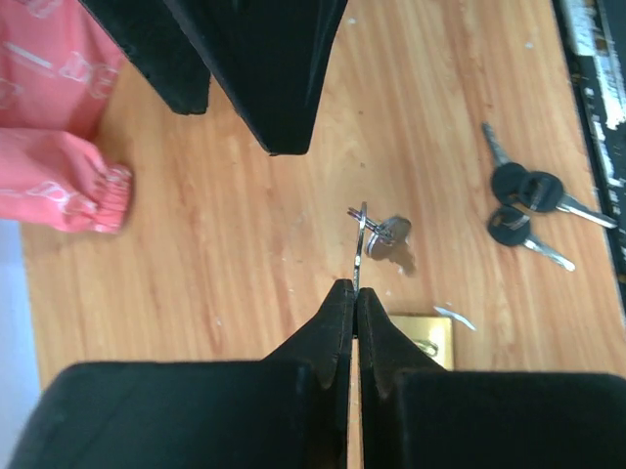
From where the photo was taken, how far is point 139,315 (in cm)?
50.8

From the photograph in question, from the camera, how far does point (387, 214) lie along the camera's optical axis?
0.34 meters

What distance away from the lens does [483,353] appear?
0.30 m

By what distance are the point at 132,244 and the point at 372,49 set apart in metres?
0.35

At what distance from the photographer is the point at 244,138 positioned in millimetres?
420

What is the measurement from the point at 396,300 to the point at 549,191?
140 mm

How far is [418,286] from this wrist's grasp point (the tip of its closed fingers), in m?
0.19

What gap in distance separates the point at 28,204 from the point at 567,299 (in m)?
0.49

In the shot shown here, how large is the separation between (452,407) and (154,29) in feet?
0.46

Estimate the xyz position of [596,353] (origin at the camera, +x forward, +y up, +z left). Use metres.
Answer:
(0.260, -0.079, -0.188)

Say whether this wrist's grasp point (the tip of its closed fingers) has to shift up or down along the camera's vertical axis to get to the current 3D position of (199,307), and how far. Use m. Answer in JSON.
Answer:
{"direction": "down", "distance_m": 0.056}

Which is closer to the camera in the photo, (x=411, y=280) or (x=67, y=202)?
(x=411, y=280)

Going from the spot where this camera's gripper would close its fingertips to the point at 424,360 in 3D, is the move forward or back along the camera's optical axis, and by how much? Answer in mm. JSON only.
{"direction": "back", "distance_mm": 70}

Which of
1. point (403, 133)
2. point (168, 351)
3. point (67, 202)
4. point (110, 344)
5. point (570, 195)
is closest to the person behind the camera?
point (570, 195)

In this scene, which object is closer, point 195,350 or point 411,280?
point 411,280

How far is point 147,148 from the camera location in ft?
1.62

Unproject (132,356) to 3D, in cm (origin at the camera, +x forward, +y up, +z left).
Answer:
(51.5, -14.3, 20.9)

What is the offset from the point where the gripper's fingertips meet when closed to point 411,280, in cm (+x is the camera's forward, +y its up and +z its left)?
(18.1, -1.7, -6.3)

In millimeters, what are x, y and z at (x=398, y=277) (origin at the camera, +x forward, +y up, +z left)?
(335, -35, -69)

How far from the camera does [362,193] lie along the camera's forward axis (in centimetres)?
35.2

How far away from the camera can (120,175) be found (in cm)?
48.7

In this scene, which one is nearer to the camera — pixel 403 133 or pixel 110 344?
pixel 403 133

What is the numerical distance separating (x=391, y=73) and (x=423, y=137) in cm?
6.0

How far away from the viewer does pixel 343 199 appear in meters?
0.36

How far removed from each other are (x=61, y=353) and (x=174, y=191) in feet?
0.98

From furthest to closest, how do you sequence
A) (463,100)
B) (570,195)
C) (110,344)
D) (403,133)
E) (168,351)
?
(110,344)
(168,351)
(403,133)
(463,100)
(570,195)

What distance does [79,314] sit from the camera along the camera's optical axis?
1.870 feet
